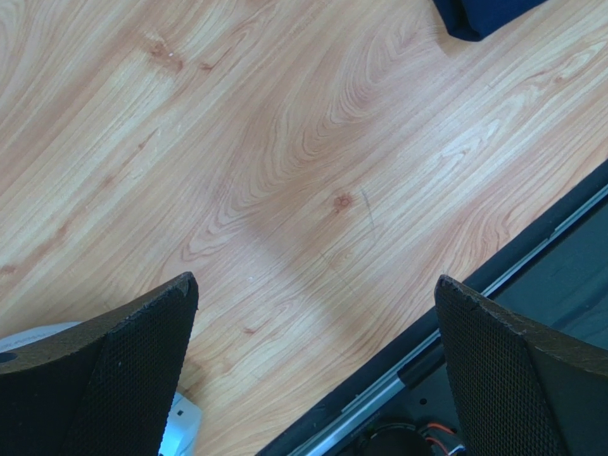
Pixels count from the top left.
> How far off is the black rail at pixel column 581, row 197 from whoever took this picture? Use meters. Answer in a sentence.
Along the camera's viewing axis, the black rail at pixel column 581, row 197 is 0.321 m out.
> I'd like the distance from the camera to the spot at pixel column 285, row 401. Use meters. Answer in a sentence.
Relative to the camera, the spot at pixel column 285, row 401 sits at a depth of 0.354 m.
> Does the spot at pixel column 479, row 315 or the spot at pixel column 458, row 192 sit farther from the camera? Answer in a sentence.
In terms of distance to the camera, between the spot at pixel column 479, row 315 and the spot at pixel column 458, row 192 the larger belongs to the spot at pixel column 458, row 192.
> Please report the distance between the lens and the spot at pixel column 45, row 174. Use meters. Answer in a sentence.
Seen from the camera, the spot at pixel column 45, row 174 lies at a depth of 0.318 m.
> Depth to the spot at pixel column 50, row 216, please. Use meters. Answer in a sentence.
The camera sees the spot at pixel column 50, row 216 at a depth of 0.324 m.
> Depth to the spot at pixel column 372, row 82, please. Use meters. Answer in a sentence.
The spot at pixel column 372, row 82 is at a depth of 0.304 m.
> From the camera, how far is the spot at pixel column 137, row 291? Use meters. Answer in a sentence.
The camera sees the spot at pixel column 137, row 291 at a depth of 0.335 m.
